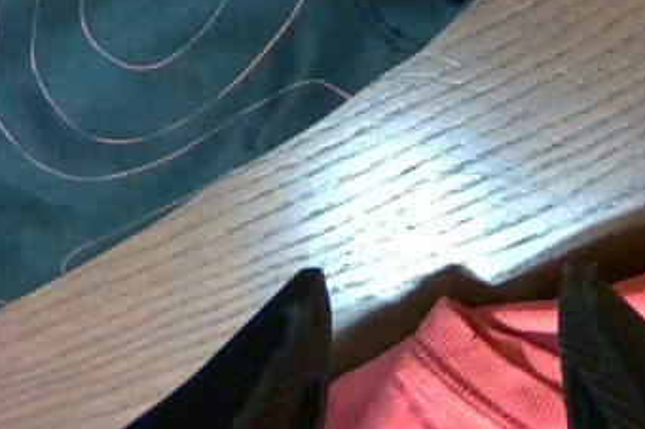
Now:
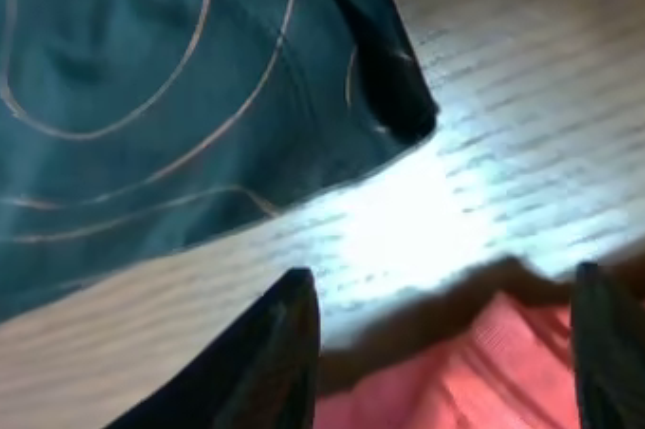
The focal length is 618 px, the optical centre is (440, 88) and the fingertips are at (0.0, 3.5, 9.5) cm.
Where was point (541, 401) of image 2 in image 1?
[483, 389]
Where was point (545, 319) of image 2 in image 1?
[485, 319]
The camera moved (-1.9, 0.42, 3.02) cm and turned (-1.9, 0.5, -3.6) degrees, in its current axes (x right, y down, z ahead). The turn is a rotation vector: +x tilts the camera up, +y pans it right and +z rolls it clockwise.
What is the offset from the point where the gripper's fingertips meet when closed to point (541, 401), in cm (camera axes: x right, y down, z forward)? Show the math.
Same point in image 1: (483, 389)
Lens distortion: small
With the camera's turn undone = (483, 389) rotated by (1.9, -0.5, 3.6) degrees = (459, 366)
Disparity in x = 459 - 541 = -82 px
Pixels from centre = 459 - 440 = 19 px
Depth = (focal length · move right - pixels from centre · move ahead) / disparity = (618 · (-1.9) - 19 · 3.02) / (-82) = (-1174.2 - 57.38) / (-82) = -1231.58 / (-82) = 15.0 cm
Right of the camera = (x - centre x) · depth / focal length = (541 - 440) · 15.0 / 618 = 2.5 cm
Down from the camera = (y - centre y) · depth / focal length = (401 - 88) · 15.0 / 618 = 7.6 cm
Offset = (right, down, depth) - fingertips = (2.5, 7.6, 15.0) - (0.0, 3.5, 9.5) = (2.5, 4.1, 5.5) cm
Between the fingers? no
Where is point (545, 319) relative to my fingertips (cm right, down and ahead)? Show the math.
Same point in image 1: (485, 319)
Lens distortion: small
With the camera's turn undone = (485, 319) rotated by (1.9, -0.5, 3.6) degrees = (465, 298)
Disparity in x = 465 - 545 = -80 px
Pixels from centre = 465 - 440 = 25 px
Depth = (focal length · move right - pixels from centre · move ahead) / disparity = (618 · (-1.9) - 25 · 3.02) / (-80) = (-1174.2 - 75.5) / (-80) = -1249.7 / (-80) = 15.6 cm
Right of the camera = (x - centre x) · depth / focal length = (545 - 440) · 15.6 / 618 = 2.7 cm
Down from the camera = (y - centre y) · depth / focal length = (319 - 88) · 15.6 / 618 = 5.8 cm
Offset = (right, down, depth) - fingertips = (2.7, 5.8, 15.6) - (0.0, 3.5, 9.5) = (2.7, 2.3, 6.1) cm
Between the fingers? no
